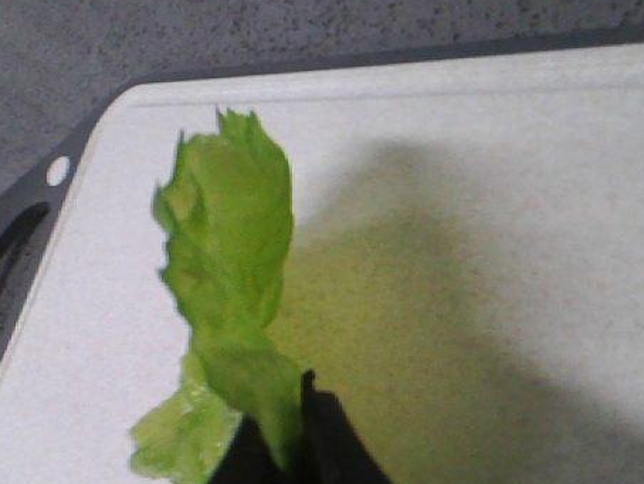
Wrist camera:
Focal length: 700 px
Of point (81,250) and point (624,386), the camera is farther from point (81,250).
Of point (372,66) and point (631,378), the camera is farther from point (372,66).
Of point (583,205) and point (309,78), the camera is farther from point (309,78).
Point (95,477) sits 22.2 centimetres from the camera.
From point (624,386) to point (309,78) it is 13.7 centimetres.
Point (631,378) and point (81,250) sit about 21.2 centimetres from each other.
Point (583,205) and point (95,477) are 16.8 centimetres apart.
